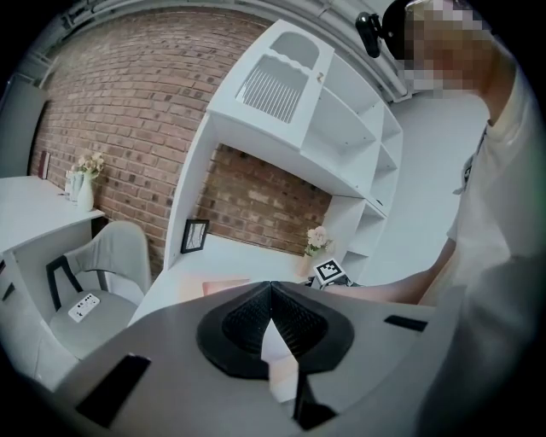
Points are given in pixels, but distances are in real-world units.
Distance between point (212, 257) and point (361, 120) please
about 93.5 cm
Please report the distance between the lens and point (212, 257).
about 55.9 cm
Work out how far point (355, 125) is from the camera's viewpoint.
about 47.5 cm
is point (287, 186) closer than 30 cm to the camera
no
